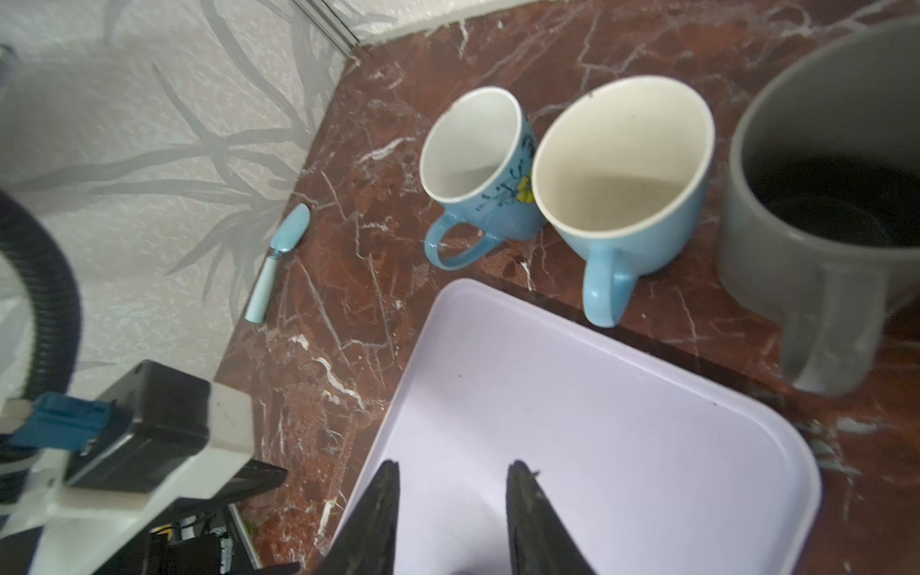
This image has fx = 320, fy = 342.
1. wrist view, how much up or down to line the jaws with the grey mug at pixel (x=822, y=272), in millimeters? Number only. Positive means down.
-41
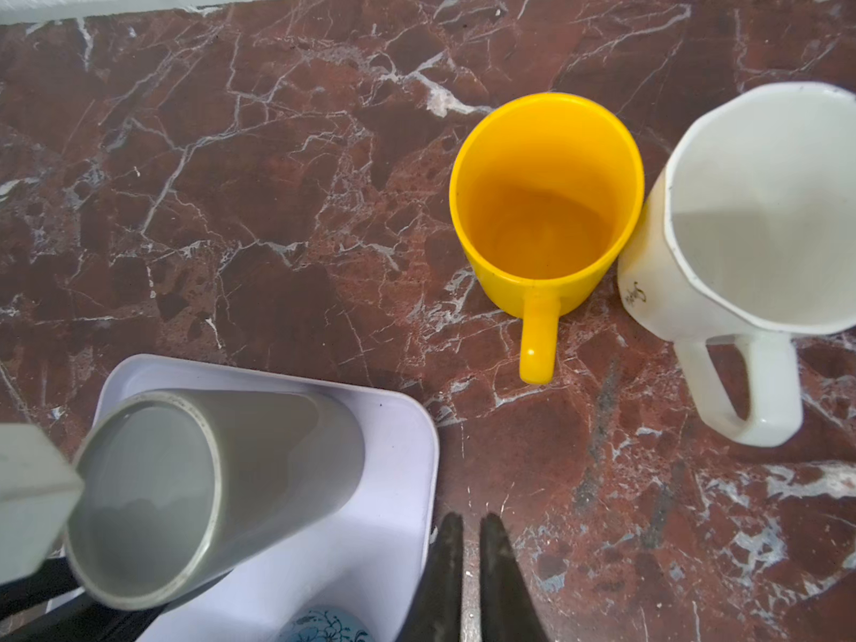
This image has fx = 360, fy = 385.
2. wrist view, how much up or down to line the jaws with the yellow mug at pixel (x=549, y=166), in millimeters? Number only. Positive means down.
-70
